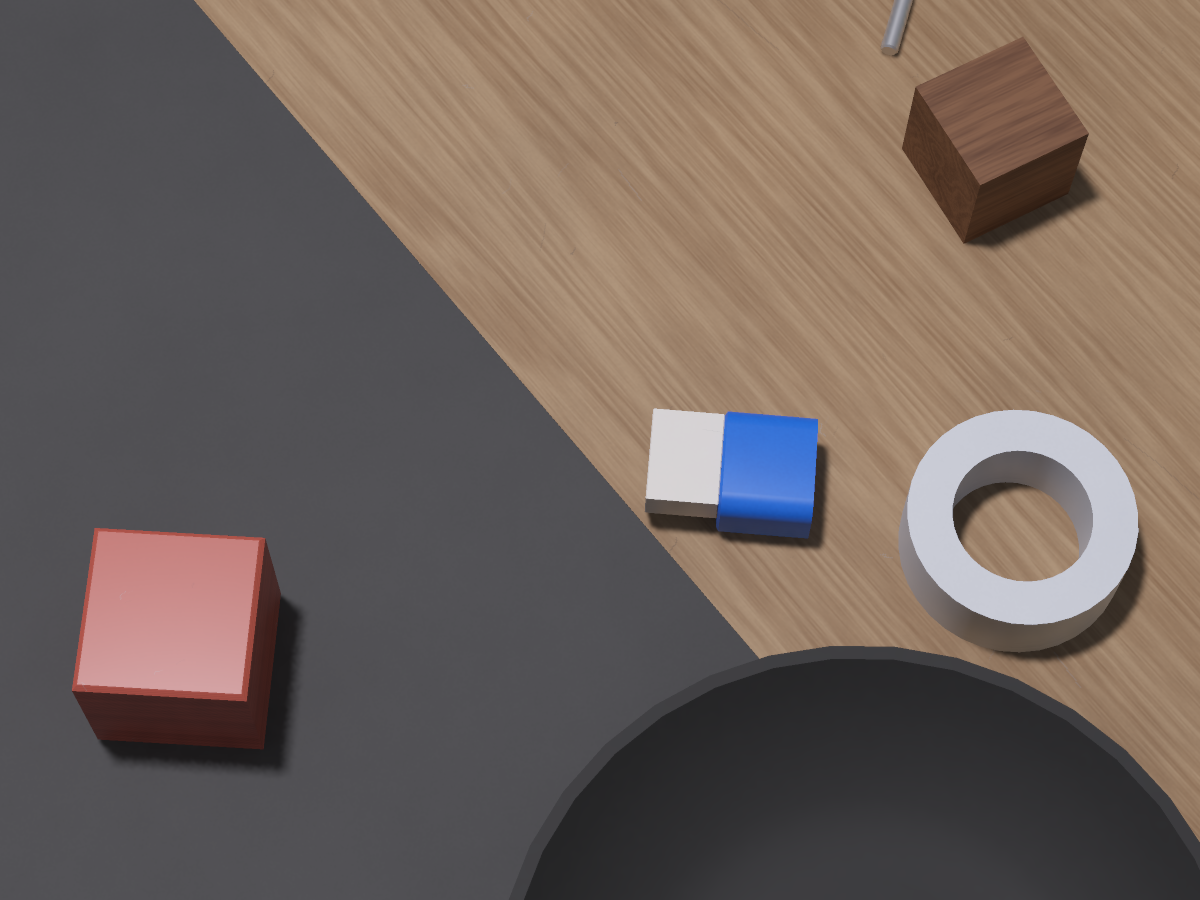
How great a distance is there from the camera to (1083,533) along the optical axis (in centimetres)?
64.0

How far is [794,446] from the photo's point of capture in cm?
63.6

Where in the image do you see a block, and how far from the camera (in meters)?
(178,638), 0.595 meters

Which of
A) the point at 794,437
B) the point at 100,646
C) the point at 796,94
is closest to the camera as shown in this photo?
the point at 100,646

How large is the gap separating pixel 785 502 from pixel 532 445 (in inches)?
2.53

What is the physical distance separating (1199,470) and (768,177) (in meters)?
0.13

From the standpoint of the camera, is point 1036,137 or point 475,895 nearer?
point 475,895

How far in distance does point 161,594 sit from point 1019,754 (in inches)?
7.49

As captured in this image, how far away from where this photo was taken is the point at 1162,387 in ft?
2.17

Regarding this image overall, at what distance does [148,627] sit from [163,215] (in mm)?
126

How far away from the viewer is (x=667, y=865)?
605 mm

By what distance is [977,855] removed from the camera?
61.1 centimetres

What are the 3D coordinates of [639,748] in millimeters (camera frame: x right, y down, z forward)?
(9, 64, 597)

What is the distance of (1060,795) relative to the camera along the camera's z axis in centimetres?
60.4

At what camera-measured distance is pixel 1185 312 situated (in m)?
0.67

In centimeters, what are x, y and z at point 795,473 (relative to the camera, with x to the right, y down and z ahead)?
(4.5, 0.5, 63.3)

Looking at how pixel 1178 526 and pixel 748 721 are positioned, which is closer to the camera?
pixel 748 721

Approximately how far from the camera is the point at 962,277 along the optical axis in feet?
2.21
